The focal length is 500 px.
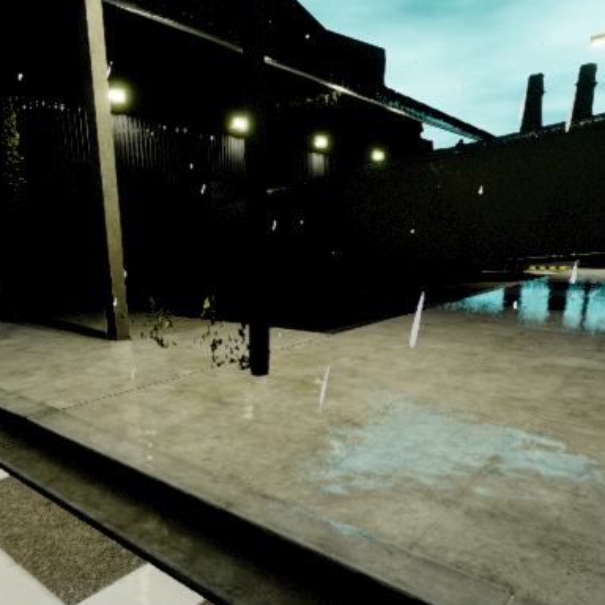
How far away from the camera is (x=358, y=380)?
5.98 m

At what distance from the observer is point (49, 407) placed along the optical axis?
4.79 metres

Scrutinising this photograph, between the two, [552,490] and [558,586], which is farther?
[552,490]

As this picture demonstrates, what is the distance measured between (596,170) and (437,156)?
11.3 ft

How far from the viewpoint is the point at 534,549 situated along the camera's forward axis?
2.67 metres

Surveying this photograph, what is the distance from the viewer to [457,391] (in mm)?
5564

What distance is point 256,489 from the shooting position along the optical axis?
3.22m

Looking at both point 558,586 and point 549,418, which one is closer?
point 558,586

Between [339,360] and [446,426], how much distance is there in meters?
2.64

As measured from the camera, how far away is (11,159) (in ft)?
40.2

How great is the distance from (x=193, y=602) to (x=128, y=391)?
3.32 meters

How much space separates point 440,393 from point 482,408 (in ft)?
1.91

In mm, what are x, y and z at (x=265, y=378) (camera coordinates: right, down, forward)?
(-464, 961, 6016)

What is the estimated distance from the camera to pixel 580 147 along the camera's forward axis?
11.5m

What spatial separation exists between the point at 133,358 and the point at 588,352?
257 inches

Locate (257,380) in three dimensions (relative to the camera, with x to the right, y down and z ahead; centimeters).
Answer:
(-55, 97, 594)

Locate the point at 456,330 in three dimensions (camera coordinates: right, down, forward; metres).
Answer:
(2.73, 0.58, 9.32)

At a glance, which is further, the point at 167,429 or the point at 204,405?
the point at 204,405

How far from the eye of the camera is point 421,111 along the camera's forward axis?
1652 cm

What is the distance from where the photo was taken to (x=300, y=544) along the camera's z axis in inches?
103

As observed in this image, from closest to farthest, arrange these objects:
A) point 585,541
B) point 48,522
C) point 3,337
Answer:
point 585,541
point 48,522
point 3,337

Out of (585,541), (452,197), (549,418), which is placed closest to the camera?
(585,541)

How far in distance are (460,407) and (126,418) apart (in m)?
3.27
